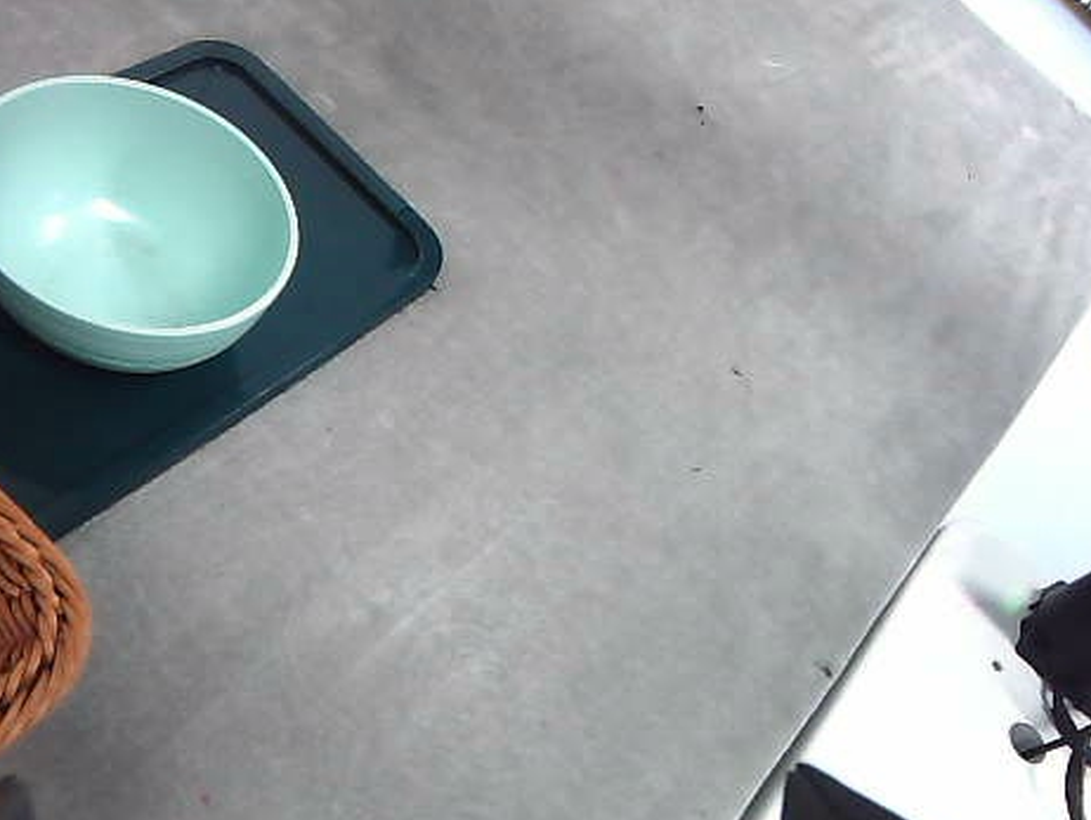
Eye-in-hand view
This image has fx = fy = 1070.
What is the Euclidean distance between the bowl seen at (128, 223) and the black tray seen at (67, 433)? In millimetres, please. 104 mm.
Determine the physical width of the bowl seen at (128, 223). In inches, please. 4.7 in.
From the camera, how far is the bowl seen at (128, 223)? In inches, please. 17.5 in.
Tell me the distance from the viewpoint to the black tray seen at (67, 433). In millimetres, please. 396 mm.
